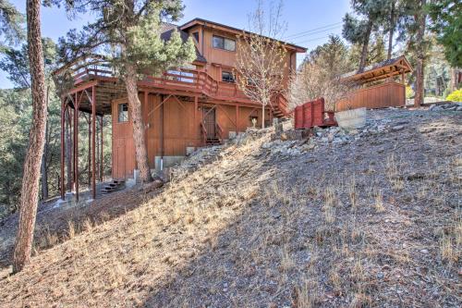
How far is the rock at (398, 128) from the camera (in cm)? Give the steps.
Edge pixels: (391, 129), (404, 127)
True size ≈ 34.7 cm
Size in the image = √((404 - 391)² + (129 - 127)²) = 13 px
Focal length ≈ 310 px
Depth = focal length × true size / size in the image = 310 × 34.7 / 13 = 827.5 cm
